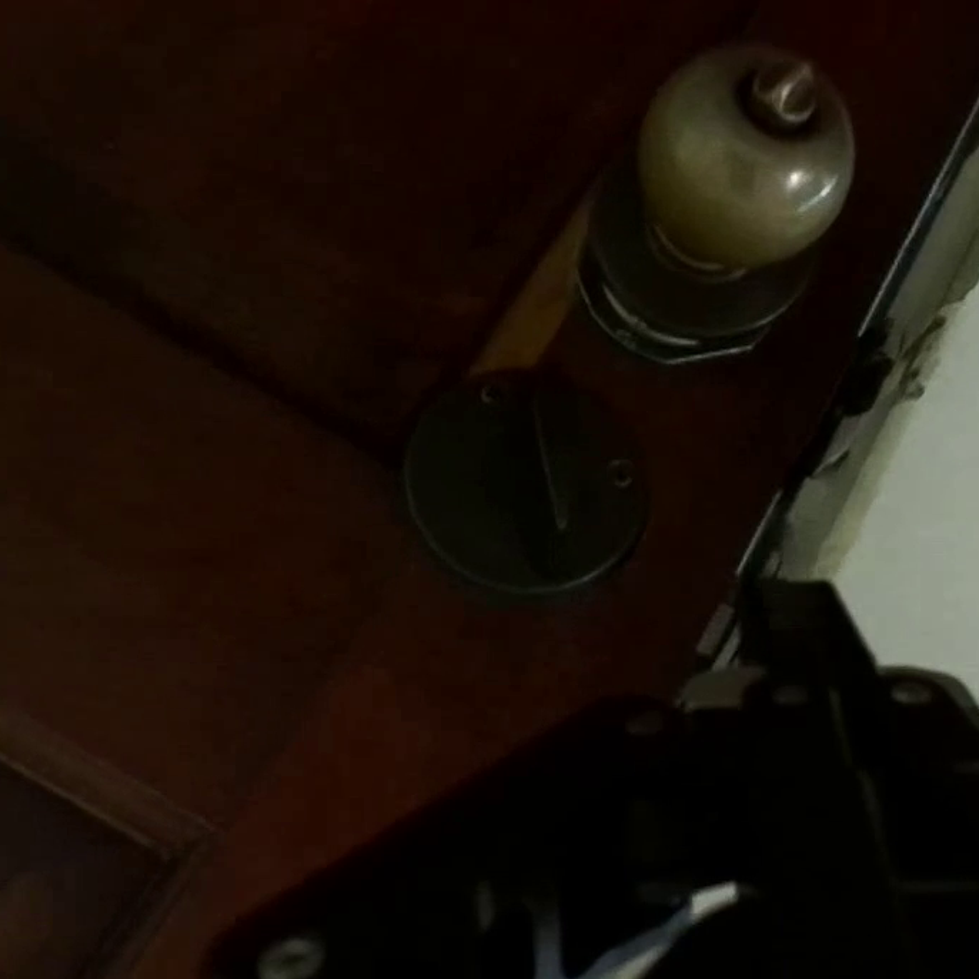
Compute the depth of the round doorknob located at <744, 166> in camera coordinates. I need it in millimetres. About 240 mm.
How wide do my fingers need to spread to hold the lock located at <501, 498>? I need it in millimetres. About 57 mm.
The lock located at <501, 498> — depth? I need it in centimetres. About 26.4 cm.
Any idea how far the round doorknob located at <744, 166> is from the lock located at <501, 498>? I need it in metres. About 0.099 m.
